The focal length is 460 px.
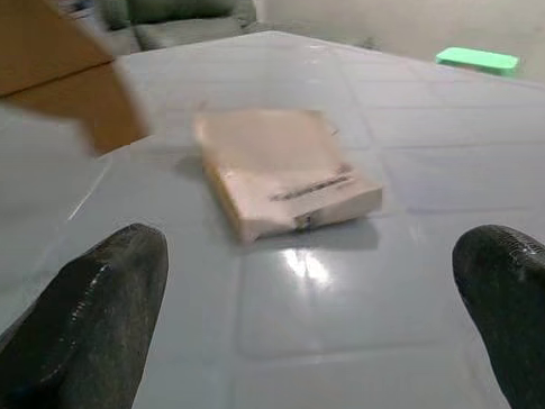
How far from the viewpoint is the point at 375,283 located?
0.780 ft

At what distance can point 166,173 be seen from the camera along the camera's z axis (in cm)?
34.0

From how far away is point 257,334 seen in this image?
0.664 ft

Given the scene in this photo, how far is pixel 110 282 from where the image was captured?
0.071m

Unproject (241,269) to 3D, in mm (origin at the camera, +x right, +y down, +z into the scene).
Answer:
(-17, 35, 244)

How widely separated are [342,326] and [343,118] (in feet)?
1.009

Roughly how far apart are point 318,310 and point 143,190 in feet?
0.525

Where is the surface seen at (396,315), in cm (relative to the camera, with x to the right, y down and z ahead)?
(5.9, 5.3, 21.7)

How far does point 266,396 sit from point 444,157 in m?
0.290

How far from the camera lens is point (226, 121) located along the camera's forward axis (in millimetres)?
383

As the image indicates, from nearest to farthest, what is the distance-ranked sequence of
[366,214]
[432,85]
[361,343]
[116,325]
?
[116,325] → [361,343] → [366,214] → [432,85]

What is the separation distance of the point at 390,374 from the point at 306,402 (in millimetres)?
38

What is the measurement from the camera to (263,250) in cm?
26.1

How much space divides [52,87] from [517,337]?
0.679ft

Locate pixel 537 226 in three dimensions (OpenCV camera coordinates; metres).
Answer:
(0.175, 0.015, 0.300)

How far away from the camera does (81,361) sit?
61 millimetres

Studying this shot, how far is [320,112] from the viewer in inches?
16.18

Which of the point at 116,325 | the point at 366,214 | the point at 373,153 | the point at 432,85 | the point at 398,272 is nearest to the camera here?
the point at 116,325

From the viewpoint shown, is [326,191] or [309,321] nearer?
[309,321]

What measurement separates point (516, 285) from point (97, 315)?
69 mm

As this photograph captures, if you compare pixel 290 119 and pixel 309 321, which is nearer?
pixel 309 321

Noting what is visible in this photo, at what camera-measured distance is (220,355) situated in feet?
0.627

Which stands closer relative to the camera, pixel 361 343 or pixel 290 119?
pixel 361 343
